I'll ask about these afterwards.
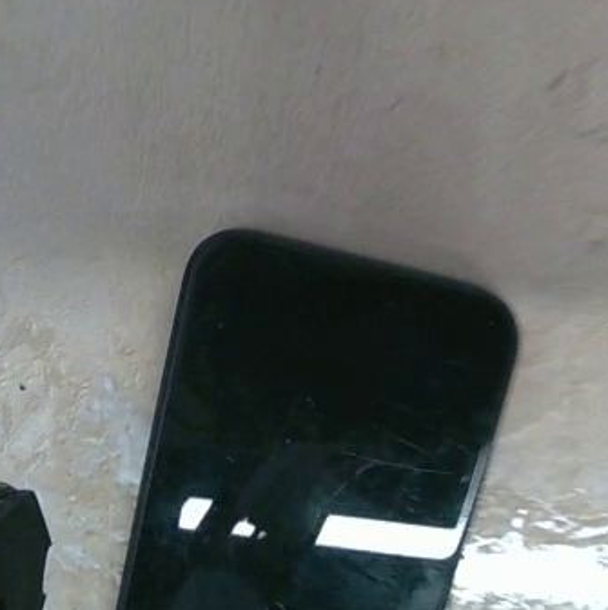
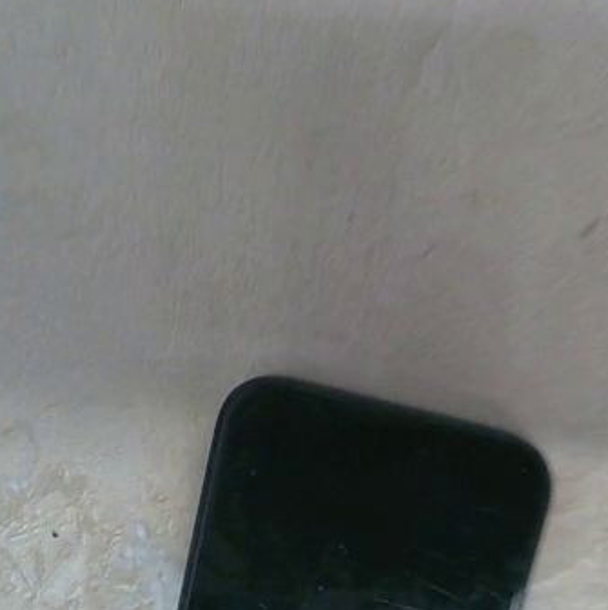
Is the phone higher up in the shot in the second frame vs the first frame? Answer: No
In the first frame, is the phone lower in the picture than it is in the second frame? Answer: No
